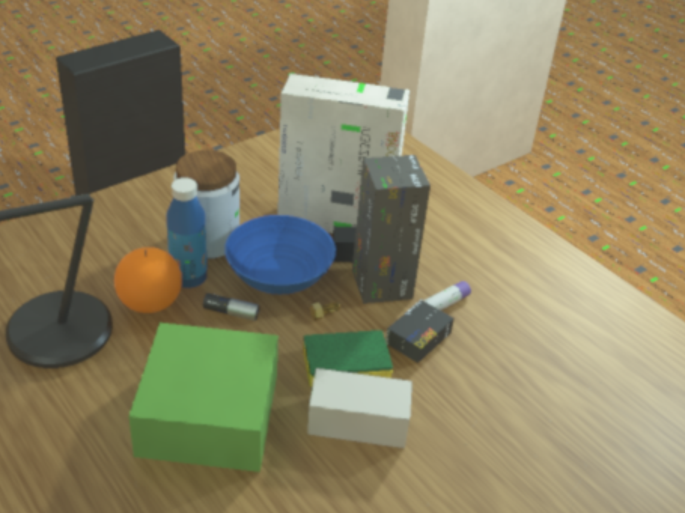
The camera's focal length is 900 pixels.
Prompt: Need the closer of pixel (353, 428) and the battery seen at (450, 295) to the camera.
Response: Pixel (353, 428)

Prompt: Is it the box seen at (360, 408) or pixel (368, 130) that's closer to the camera?
Response: The box seen at (360, 408)

Prompt: checking depth order, pixel (229, 476) or pixel (402, 274) nearer the camera?
Response: Pixel (229, 476)

Prompt: Camera-to-bottle seen at (187, 232) range in centimeters?
Response: 111.9cm

Prompt: How far into the scene is pixel (194, 264), counting from the camera in centimeters?
Response: 115.5cm

